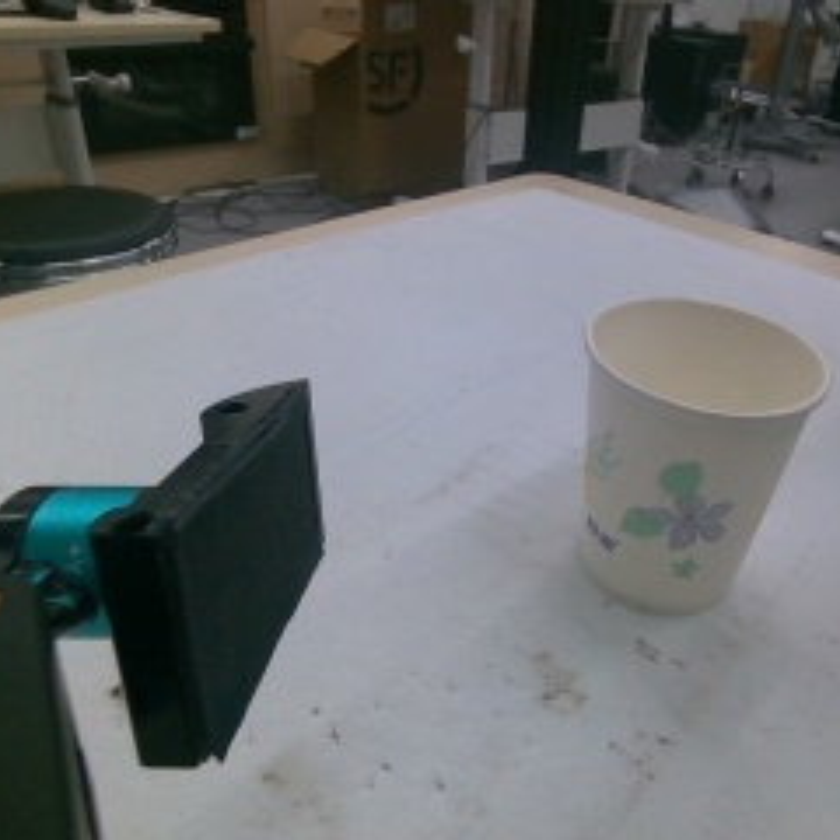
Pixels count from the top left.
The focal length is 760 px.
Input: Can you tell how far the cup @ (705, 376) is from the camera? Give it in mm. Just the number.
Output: 247
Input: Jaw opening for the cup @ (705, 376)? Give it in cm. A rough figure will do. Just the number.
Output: 6
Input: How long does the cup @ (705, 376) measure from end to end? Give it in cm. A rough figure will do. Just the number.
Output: 10
